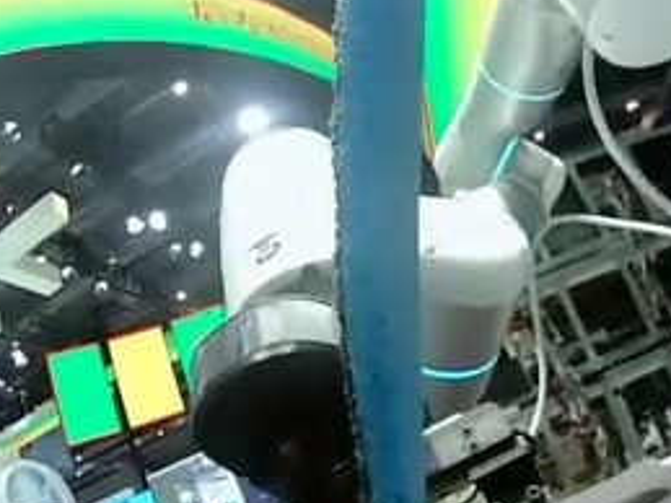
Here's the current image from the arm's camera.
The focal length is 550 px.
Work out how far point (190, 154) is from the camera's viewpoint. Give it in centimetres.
603 centimetres
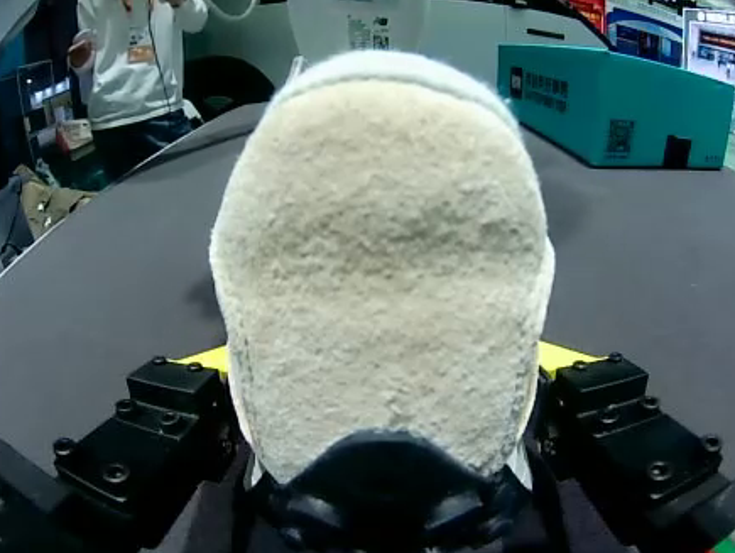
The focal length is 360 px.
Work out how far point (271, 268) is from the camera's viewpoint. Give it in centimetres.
6 centimetres
